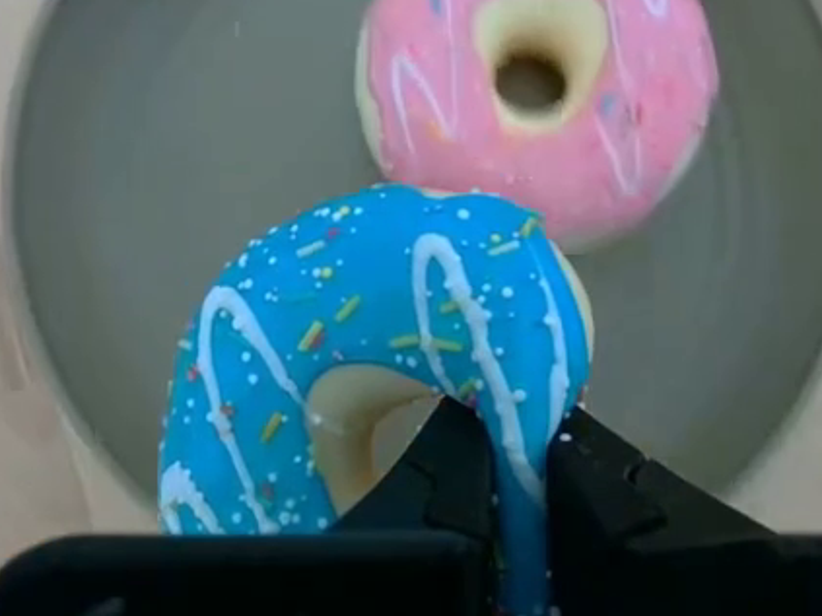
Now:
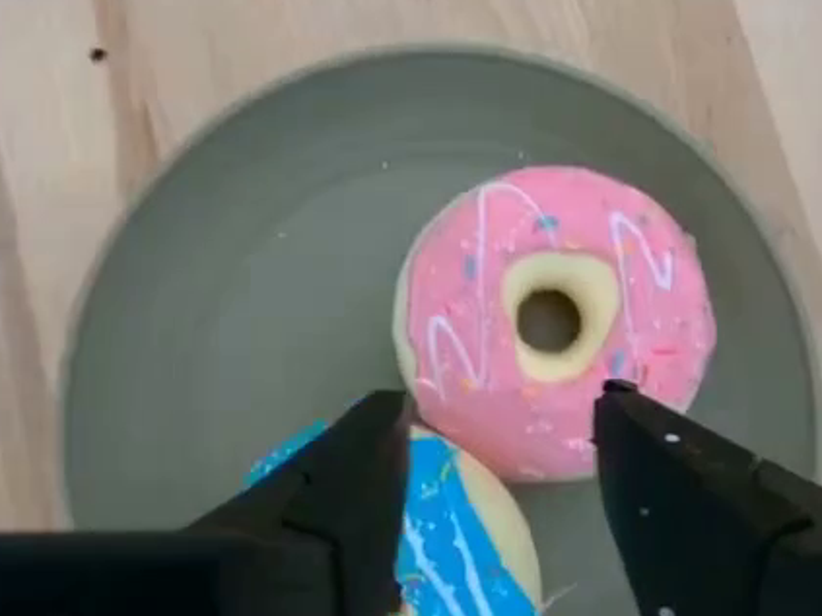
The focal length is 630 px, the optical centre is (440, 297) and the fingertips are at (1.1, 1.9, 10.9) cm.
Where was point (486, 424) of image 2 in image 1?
[461, 175]
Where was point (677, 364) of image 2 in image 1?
[676, 103]
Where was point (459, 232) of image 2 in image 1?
out of view
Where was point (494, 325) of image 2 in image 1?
[466, 66]
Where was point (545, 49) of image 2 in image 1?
out of view
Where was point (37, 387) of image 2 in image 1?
out of view
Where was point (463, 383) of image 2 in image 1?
[432, 128]
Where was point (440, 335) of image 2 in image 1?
[404, 77]
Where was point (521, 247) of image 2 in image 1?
out of view
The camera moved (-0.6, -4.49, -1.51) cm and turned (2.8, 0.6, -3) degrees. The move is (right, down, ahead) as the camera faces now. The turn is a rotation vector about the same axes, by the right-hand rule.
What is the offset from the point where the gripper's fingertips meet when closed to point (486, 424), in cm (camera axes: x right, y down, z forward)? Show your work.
In image 1: (461, 175)
Lens distortion: small
Corrected for the turn = (461, 175) rotated by (-2.8, -0.6, 3) degrees = (460, 208)
Shift in y = 208 - 424 = -216 px
Pixels from centre = 208 - 297 = -89 px
Depth = (focal length · move down - pixels from centre · move ahead) / shift = (630 · (-4.49) - (-89) · (-1.51)) / (-216) = (-2828.7 - 134.39) / (-216) = -2963.09 / (-216) = 13.7 cm
Right of the camera = (x - centre x) · depth / focal length = (486 - 440) · 13.7 / 630 = 1.0 cm
Down from the camera = (y - centre y) · depth / focal length = (424 - 297) · 13.7 / 630 = 2.8 cm
From the fingertips = (right, down, depth) - fingertips = (1.0, 2.8, 13.7) - (1.1, 1.9, 10.9) = (-0.1, 0.9, 2.8) cm
If I closed now, would that point be between the fingertips? no
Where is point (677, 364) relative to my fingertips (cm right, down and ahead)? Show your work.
In image 1: (676, 103)
Lens distortion: small
Corrected for the turn = (676, 103) rotated by (-2.8, -0.6, 3) degrees = (674, 149)
Shift in y = 149 - 364 = -215 px
Pixels from centre = 149 - 297 = -148 px
Depth = (focal length · move down - pixels from centre · move ahead) / shift = (630 · (-4.49) - (-148) · (-1.51)) / (-215) = (-2828.7 - 223.48) / (-215) = -3052.18 / (-215) = 14.2 cm
Right of the camera = (x - centre x) · depth / focal length = (677 - 440) · 14.2 / 630 = 5.3 cm
Down from the camera = (y - centre y) · depth / focal length = (364 - 297) · 14.2 / 630 = 1.5 cm
From the fingertips = (right, down, depth) - fingertips = (5.3, 1.5, 14.2) - (1.1, 1.9, 10.9) = (4.2, -0.4, 3.3) cm
If I closed now, would that point be between the fingertips? no
